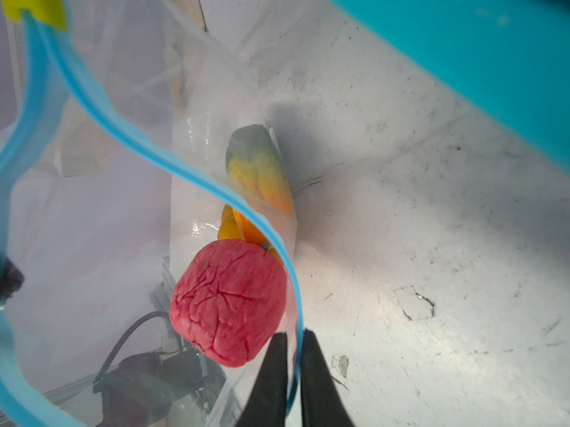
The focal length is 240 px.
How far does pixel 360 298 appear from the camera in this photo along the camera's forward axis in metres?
0.180

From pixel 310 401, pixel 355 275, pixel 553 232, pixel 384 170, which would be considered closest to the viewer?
pixel 310 401

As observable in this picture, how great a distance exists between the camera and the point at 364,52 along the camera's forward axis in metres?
0.161

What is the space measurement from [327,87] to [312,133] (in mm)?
35

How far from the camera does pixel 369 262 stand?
0.171 metres

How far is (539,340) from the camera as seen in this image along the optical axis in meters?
0.107

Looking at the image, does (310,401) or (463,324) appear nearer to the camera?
(310,401)

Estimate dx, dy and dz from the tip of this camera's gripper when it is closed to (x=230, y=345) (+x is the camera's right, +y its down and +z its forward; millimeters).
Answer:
(-31, 20, 39)

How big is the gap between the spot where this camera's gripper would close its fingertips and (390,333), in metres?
0.102

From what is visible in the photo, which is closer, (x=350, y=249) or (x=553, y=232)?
(x=553, y=232)

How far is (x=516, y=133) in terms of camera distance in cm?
10.6

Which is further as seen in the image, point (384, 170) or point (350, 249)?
point (350, 249)

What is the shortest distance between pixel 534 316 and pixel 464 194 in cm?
5.9

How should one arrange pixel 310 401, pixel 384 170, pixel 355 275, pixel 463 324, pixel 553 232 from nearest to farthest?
1. pixel 310 401
2. pixel 553 232
3. pixel 463 324
4. pixel 384 170
5. pixel 355 275

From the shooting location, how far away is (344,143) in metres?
0.180

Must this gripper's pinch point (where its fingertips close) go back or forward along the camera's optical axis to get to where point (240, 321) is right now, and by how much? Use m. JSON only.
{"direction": "forward", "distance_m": 0.041}

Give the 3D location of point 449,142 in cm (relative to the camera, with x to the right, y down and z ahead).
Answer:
(8.9, -3.6, 12.7)

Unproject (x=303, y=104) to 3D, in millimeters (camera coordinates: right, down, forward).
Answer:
(17, -90, 209)

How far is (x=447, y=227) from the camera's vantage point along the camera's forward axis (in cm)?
13.2

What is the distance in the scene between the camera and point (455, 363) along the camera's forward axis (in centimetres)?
13.4

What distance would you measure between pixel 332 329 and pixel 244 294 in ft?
0.333

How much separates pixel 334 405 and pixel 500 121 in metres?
0.134

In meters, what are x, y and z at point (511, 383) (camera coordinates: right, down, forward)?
(0.110, 0.077, 0.116)

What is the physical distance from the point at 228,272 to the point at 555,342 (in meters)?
0.159

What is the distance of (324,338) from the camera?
0.698 feet

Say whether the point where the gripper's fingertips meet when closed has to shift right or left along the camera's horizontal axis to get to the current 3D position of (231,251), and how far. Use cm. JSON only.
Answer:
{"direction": "left", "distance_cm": 3.5}

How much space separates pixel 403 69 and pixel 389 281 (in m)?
0.126
